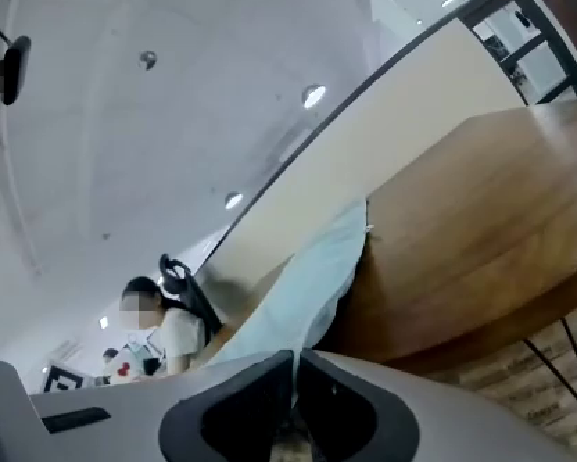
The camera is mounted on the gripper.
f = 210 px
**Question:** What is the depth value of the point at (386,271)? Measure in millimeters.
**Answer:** 209

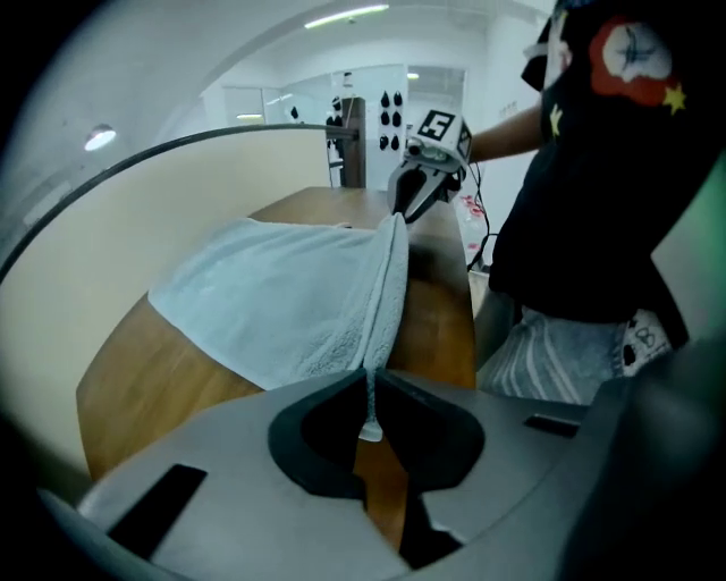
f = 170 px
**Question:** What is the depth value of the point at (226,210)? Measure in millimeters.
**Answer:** 377

